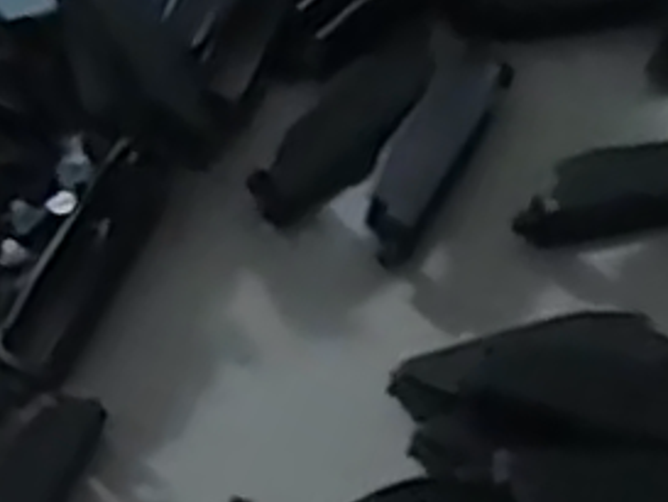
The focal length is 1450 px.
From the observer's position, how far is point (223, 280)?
384 mm

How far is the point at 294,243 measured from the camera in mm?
393

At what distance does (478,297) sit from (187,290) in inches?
3.07

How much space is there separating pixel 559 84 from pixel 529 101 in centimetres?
1.1

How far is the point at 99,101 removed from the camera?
0.390 meters

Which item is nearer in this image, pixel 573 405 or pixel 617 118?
pixel 573 405

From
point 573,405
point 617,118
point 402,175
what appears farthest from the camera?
point 617,118

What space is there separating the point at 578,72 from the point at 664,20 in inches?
1.30

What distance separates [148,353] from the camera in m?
0.372

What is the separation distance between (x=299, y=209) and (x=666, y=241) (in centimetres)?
10.1

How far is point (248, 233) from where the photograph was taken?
390 millimetres

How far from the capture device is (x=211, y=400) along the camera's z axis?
0.369 m

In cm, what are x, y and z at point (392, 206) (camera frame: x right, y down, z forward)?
(1.5, -1.2, 38.5)

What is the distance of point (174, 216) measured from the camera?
1.265 ft

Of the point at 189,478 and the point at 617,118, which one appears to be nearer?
the point at 189,478

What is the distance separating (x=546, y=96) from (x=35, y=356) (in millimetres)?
166

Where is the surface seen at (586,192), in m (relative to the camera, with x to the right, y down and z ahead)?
(0.067, -0.016, 0.397)

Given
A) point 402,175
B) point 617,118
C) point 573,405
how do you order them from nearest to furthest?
point 573,405 → point 402,175 → point 617,118

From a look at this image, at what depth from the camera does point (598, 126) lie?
0.427 meters

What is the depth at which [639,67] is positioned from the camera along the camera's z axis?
0.435 metres

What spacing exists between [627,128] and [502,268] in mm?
63

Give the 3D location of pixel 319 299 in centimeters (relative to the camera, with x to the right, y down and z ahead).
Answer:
(-0.4, 1.3, 38.6)

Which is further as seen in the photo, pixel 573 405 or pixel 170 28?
pixel 170 28
